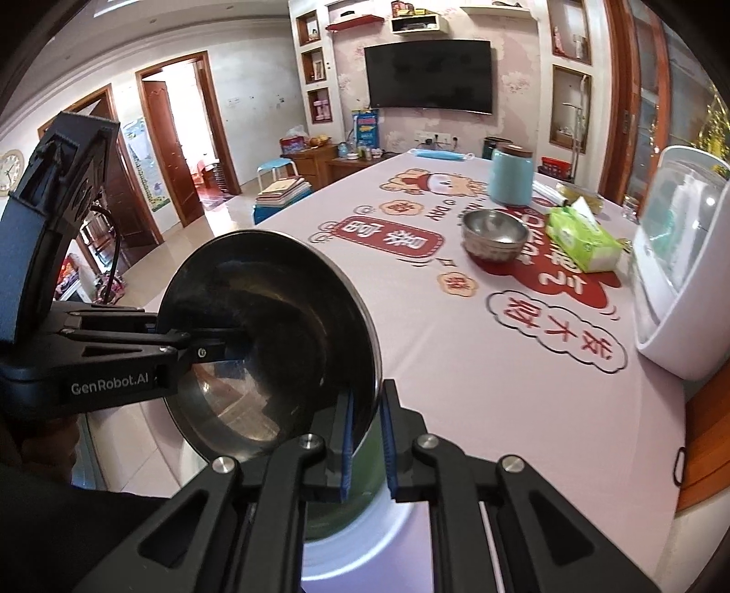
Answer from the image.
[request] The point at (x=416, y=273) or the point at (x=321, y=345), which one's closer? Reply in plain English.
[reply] The point at (x=321, y=345) is nearer the lens.
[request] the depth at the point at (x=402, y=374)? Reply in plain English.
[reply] The camera is 28.2 cm from the point at (x=402, y=374).
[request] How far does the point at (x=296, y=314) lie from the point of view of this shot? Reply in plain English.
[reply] Approximately 15.1 cm.
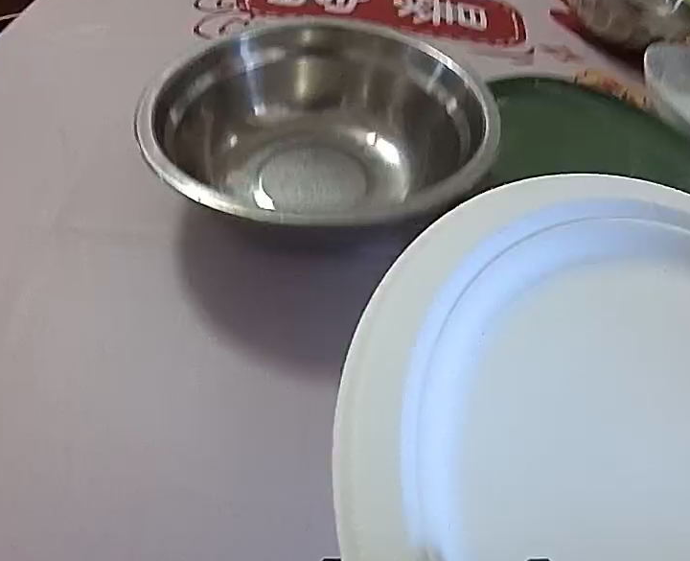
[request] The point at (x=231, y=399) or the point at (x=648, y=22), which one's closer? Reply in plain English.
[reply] The point at (x=231, y=399) is nearer the lens.
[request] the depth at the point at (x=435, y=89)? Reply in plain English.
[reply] The camera is 29.8 cm from the point at (x=435, y=89).
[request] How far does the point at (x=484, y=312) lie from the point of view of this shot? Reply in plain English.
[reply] Approximately 16.6 cm.
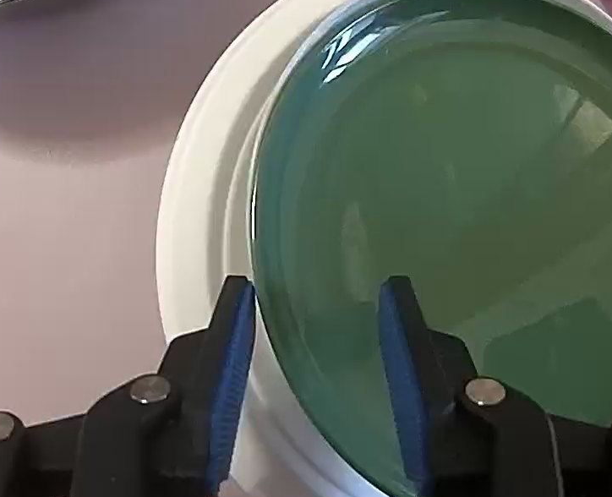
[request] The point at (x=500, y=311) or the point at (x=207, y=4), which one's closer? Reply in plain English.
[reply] The point at (x=500, y=311) is nearer the lens.
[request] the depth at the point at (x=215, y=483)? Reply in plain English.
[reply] The camera is 7.2 cm from the point at (x=215, y=483).
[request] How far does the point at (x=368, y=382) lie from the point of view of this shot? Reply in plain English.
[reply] Approximately 12.8 cm.
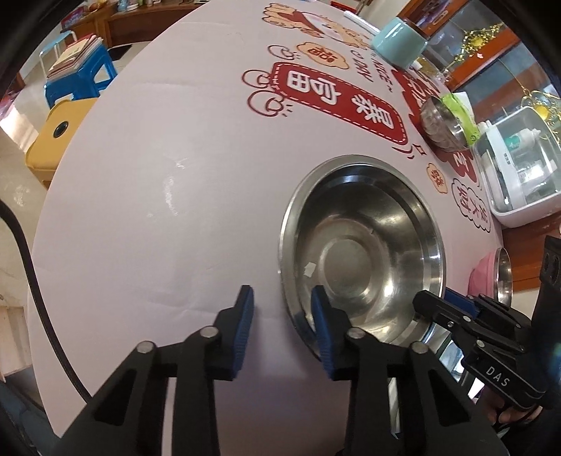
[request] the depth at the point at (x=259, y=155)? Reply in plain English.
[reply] The camera is 17.0 cm from the point at (x=259, y=155).
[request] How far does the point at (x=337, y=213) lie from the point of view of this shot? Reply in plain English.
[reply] Approximately 16.5 cm.
